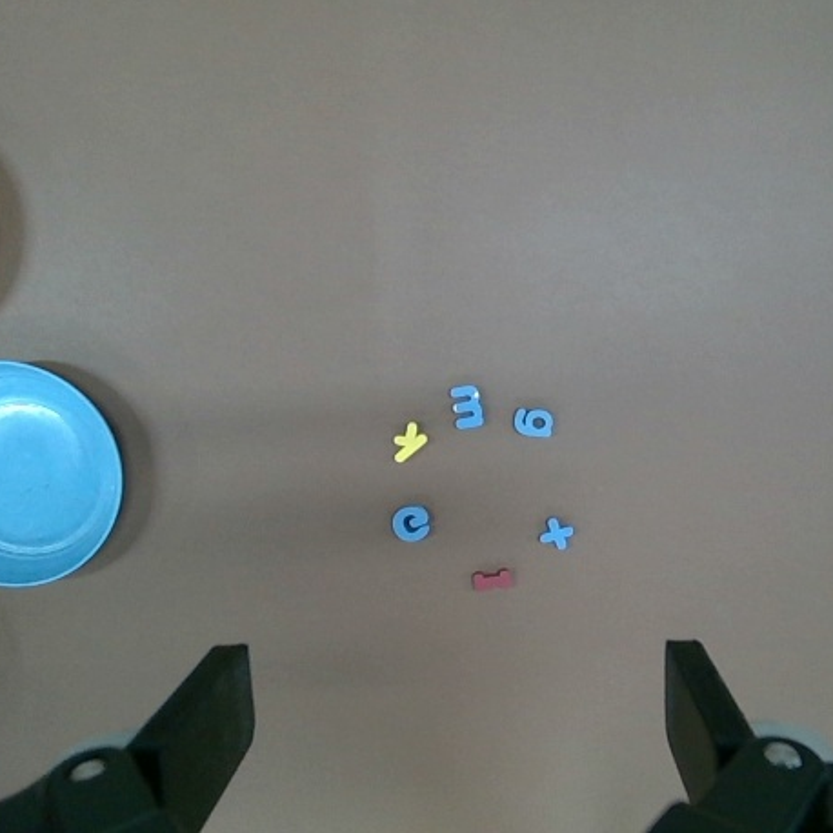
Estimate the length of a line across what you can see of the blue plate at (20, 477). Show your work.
Physical size ≈ 19.5 cm
Opposite edges: (20, 364), (20, 586)
Size in pixels = 586 - 364 = 222 px
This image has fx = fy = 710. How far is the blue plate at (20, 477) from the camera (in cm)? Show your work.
Distance from the camera = focal length × physical size / size in pixels = 710 × 19.5 / 222 = 62.4 cm
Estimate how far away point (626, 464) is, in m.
0.617
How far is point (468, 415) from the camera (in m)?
0.610
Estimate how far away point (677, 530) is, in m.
0.624
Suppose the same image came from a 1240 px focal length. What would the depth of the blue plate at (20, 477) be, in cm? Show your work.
Distance from the camera = focal length × physical size / size in pixels = 1240 × 19.5 / 222 = 108.9 cm
